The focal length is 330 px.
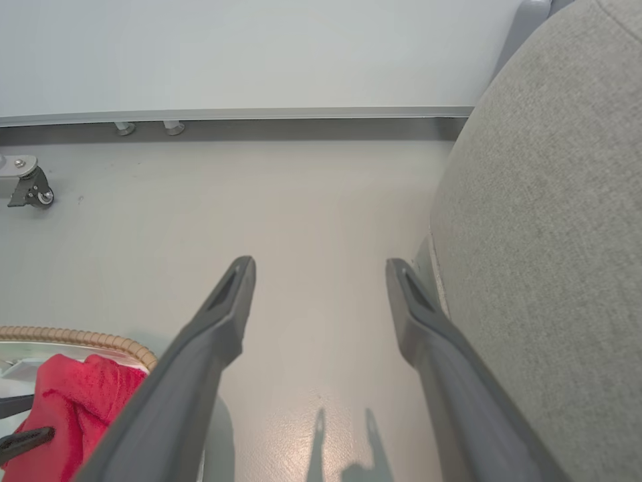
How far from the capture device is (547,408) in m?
0.155

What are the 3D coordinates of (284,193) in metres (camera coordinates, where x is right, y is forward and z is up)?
(-0.059, 0.531, 0.078)

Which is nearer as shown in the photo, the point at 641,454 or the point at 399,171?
the point at 641,454

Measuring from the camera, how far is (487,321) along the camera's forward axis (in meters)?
0.212

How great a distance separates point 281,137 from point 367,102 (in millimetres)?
173

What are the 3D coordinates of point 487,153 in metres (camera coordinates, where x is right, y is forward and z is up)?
(0.112, 0.225, 0.059)

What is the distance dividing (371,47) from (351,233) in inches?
10.29

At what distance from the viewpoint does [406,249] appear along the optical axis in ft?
1.530

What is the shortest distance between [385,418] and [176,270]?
1.071 ft

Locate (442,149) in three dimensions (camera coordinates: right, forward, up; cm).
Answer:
(21.1, 57.7, 15.9)

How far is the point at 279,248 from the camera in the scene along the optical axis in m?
0.471

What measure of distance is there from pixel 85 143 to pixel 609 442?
0.808 m

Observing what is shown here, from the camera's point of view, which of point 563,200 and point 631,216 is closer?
point 631,216

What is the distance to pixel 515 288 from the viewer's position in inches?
7.25

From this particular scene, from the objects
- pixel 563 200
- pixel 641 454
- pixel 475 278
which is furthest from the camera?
pixel 475 278

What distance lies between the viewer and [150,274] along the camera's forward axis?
449mm

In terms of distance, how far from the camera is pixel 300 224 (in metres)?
0.493

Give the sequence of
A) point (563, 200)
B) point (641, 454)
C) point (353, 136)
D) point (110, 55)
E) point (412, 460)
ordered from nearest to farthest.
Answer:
point (641, 454) → point (563, 200) → point (412, 460) → point (110, 55) → point (353, 136)

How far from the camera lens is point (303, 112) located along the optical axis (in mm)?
538

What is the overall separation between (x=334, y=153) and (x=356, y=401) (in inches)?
15.63

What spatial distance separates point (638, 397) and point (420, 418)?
267 millimetres

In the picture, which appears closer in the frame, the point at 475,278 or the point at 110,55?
the point at 475,278

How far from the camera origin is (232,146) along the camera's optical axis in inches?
23.64
